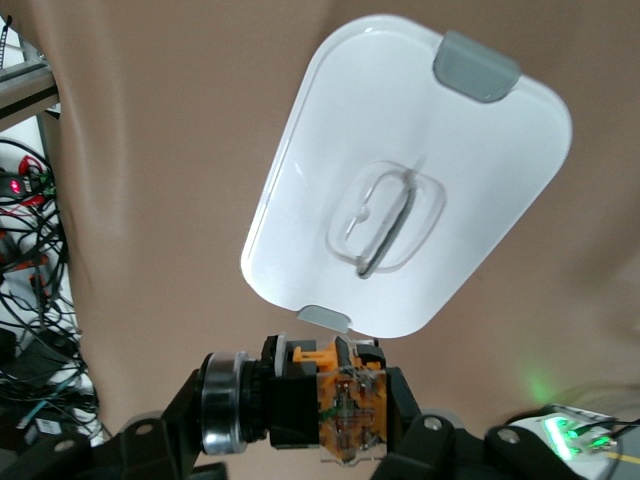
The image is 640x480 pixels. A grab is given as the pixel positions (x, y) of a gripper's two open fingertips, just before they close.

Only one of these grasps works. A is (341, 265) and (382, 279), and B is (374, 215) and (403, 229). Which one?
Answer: B

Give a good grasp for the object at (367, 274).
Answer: [[369, 218], [402, 237]]

